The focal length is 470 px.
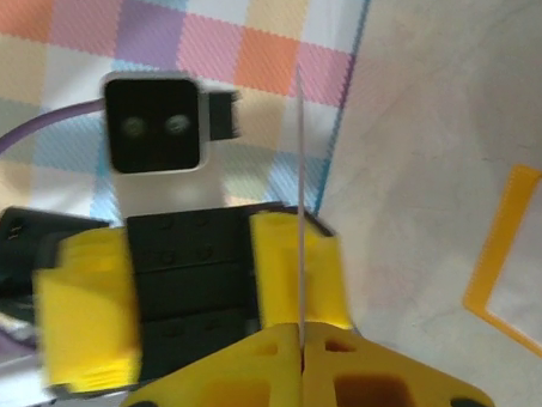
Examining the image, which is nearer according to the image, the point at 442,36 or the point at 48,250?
the point at 48,250

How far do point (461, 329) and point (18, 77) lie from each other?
641 millimetres

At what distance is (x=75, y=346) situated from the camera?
0.441 feet

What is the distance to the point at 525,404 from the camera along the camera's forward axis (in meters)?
0.296

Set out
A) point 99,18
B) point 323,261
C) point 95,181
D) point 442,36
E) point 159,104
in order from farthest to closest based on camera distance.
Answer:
point 95,181 → point 99,18 → point 442,36 → point 159,104 → point 323,261

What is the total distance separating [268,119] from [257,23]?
147mm

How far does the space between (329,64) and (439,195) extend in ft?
1.271

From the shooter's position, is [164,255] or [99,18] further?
[99,18]

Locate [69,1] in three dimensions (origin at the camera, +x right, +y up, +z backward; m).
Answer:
(-0.278, 0.279, -0.643)

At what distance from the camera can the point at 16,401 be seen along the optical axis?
38.2cm

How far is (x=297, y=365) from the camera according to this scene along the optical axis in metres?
0.074

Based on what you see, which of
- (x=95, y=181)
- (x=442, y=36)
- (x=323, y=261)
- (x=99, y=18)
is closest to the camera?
(x=323, y=261)

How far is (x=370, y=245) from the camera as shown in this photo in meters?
0.540

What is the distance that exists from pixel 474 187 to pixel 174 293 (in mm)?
270

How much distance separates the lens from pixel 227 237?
0.211 meters

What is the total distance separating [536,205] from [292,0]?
0.531 m

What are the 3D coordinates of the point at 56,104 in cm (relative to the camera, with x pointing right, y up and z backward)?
(-30.6, 14.2, -67.8)

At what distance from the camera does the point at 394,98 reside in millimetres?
534

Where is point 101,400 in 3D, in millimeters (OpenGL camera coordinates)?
(-158, -183, -456)

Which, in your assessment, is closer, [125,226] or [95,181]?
[125,226]

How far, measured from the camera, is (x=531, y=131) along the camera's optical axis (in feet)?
1.042

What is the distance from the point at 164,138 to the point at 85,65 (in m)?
0.545

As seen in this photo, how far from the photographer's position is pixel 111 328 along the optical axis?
0.133m
